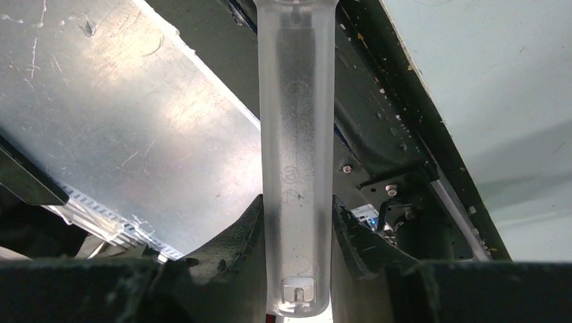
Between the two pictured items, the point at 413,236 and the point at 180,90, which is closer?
the point at 180,90

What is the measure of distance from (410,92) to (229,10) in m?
0.17

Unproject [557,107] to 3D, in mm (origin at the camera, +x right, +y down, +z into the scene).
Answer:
(228, -46, 259)

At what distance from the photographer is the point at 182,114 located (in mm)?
342

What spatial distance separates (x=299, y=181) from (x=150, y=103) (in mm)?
273

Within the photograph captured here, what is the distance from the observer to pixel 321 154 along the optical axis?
0.12m

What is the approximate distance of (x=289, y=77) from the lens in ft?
0.36

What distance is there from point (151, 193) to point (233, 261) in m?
0.43

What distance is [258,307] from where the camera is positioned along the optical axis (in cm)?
9.6

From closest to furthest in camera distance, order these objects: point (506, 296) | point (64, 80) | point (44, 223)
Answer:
point (506, 296) → point (64, 80) → point (44, 223)

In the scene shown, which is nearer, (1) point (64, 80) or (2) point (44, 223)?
(1) point (64, 80)

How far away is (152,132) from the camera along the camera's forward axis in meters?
0.37

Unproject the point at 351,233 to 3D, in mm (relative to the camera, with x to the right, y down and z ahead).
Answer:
(19, 21, 94)

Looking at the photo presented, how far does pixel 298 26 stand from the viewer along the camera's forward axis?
105mm

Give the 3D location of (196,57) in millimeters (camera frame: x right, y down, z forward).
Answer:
(-78, -91, 286)

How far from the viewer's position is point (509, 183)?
0.33 meters

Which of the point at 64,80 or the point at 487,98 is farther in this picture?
the point at 64,80

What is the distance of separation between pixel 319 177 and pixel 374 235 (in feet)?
0.10

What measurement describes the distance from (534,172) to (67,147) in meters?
0.54

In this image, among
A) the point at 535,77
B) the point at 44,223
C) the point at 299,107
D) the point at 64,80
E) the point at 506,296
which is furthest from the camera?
the point at 44,223

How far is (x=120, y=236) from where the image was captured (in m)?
0.59

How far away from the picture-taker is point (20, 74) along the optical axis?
0.34 m
